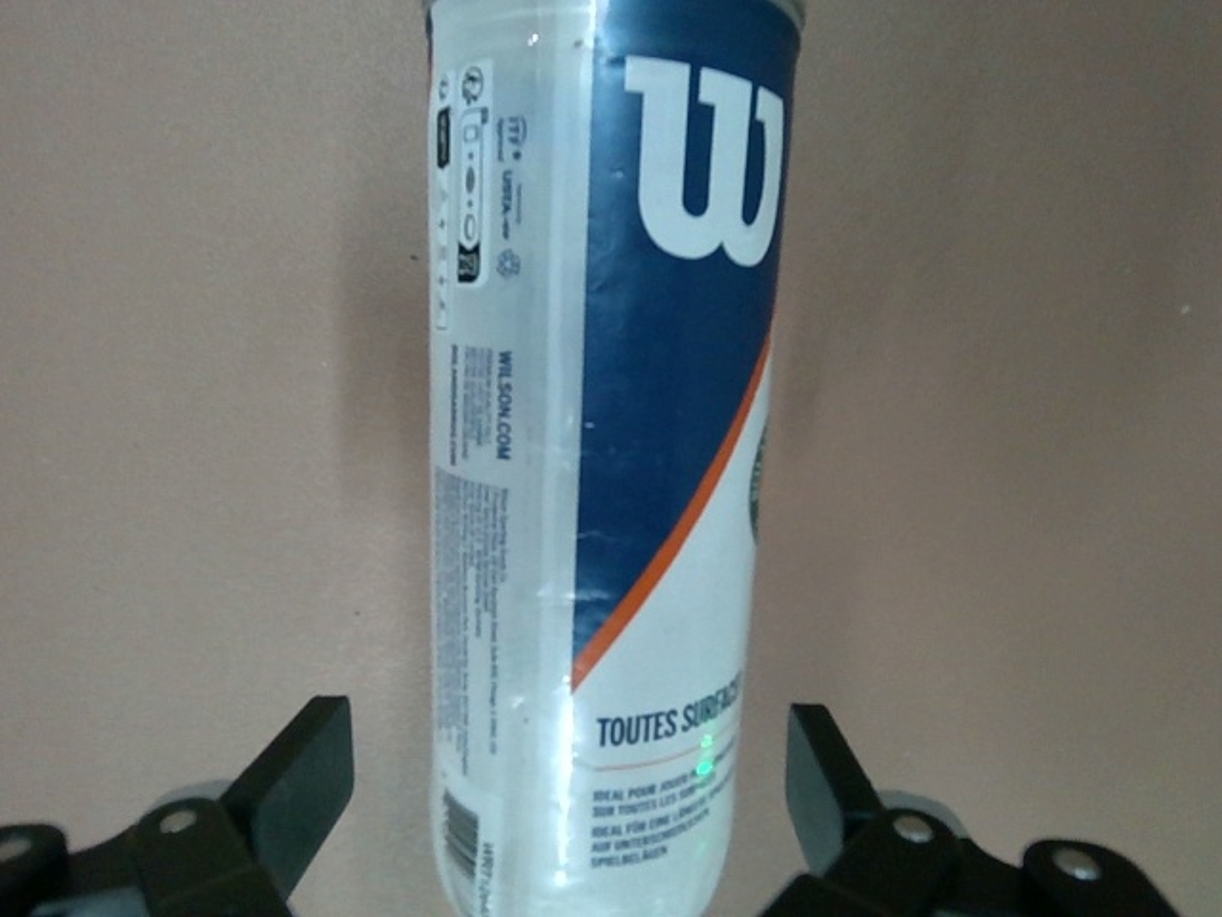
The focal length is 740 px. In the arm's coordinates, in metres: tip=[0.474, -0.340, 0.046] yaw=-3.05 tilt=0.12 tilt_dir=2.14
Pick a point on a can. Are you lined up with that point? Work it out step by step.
Can: at (611, 383)
Spot straight below the gripper: (570, 746)
Error right in the picture ≈ 0.010 m
Error up in the picture ≈ 0.082 m
Picture right, in the arm's axes = (cos(yaw), sin(yaw)) = (cos(-3.05), sin(-3.05)) = (-0.996, -0.091)
Picture up, in the arm's axes = (-sin(yaw), cos(yaw)) = (0.091, -0.996)
Move = error right × picture right + error up × picture up = 0.010 × (-0.996, -0.091) + 0.082 × (0.091, -0.996) = (-0.002, -0.083) m
Target = tip + move = (0.474, -0.340) + (-0.002, -0.083) = (0.472, -0.423) m
Distance to move = √((-0.002)² + (-0.083)²) = 0.083 m
Lined up (within 0.02 m)? 0.083 ≥ 0.02, so no
